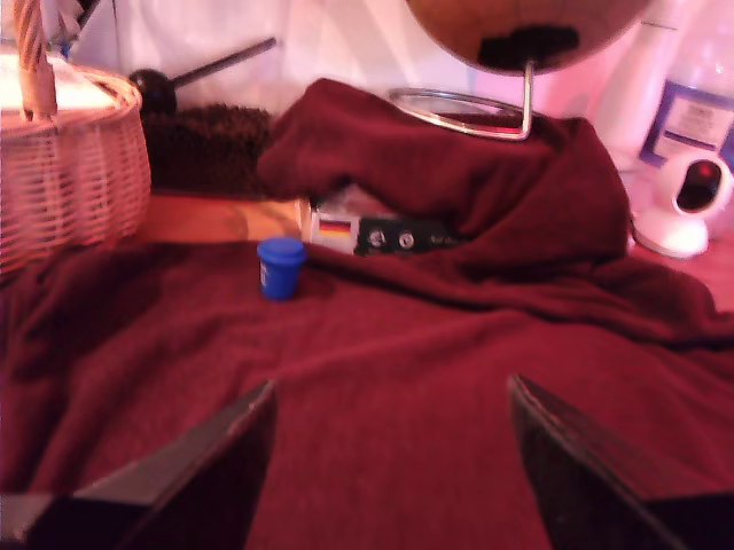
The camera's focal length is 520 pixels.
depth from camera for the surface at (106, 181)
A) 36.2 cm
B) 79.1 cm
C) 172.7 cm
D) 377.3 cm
A) 36.2 cm
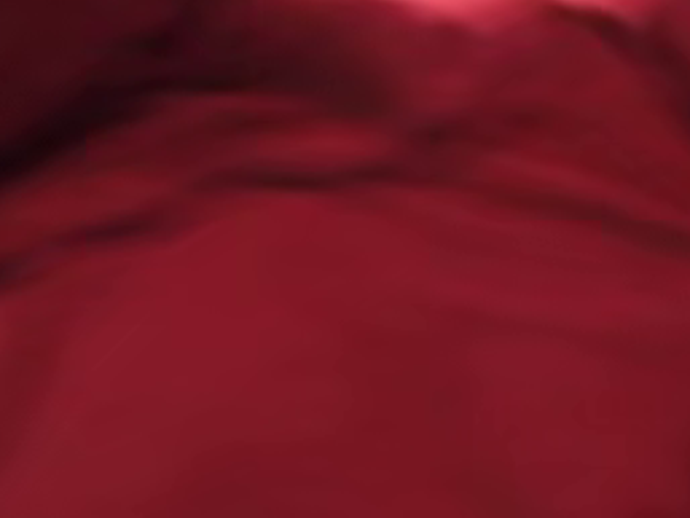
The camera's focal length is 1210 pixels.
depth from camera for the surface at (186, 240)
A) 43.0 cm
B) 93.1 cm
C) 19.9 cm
A) 43.0 cm
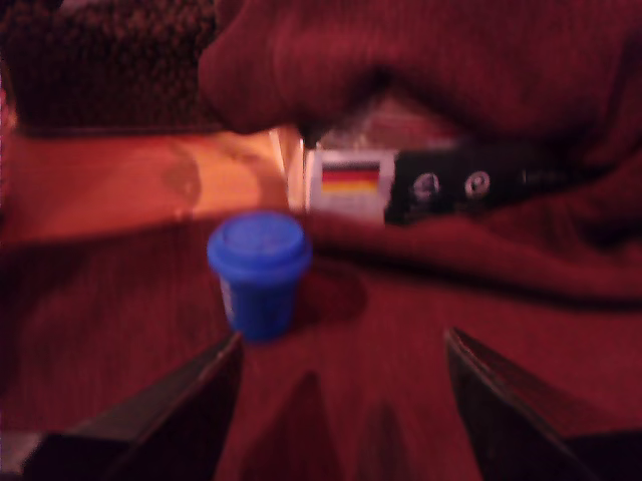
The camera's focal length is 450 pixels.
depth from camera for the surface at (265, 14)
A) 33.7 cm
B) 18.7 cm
B) 18.7 cm
